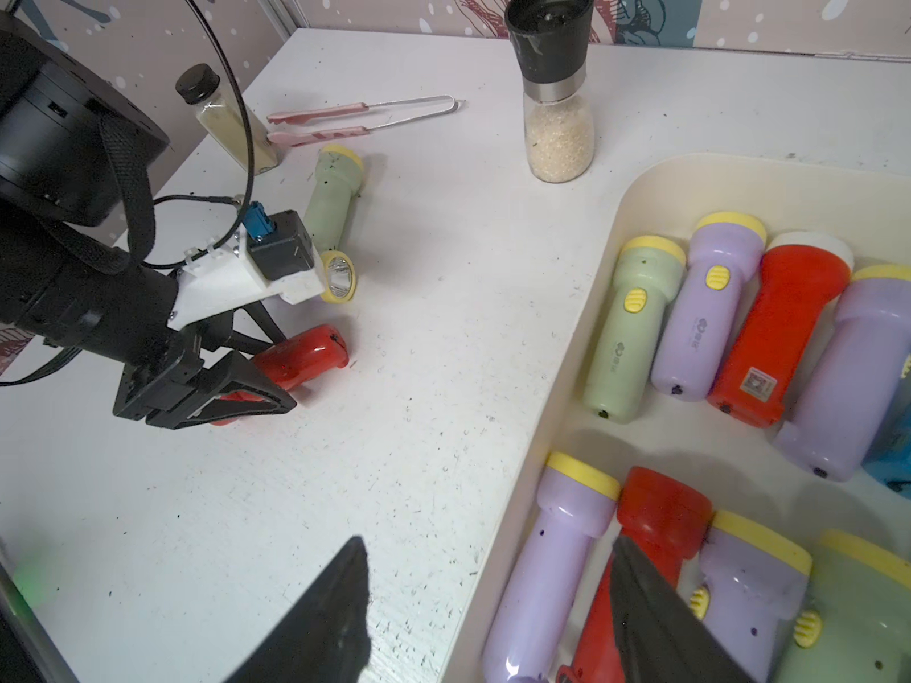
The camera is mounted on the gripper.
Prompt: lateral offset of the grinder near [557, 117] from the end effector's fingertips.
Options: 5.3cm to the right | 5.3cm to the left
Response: 5.3cm to the right

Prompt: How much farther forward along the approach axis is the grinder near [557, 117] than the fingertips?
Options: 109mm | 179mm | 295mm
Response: 295mm

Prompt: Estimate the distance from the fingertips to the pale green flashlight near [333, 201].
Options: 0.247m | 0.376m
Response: 0.376m

